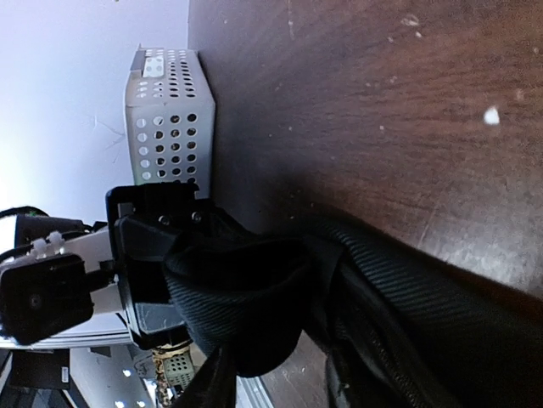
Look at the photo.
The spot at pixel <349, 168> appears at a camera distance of 3.1 inches.
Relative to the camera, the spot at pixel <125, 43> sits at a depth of 20.1 inches.
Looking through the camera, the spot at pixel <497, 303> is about 1.5 inches away.
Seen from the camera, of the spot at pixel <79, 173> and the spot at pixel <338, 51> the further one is the spot at pixel <79, 173>.
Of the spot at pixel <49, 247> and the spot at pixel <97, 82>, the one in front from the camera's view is the spot at pixel <49, 247>.
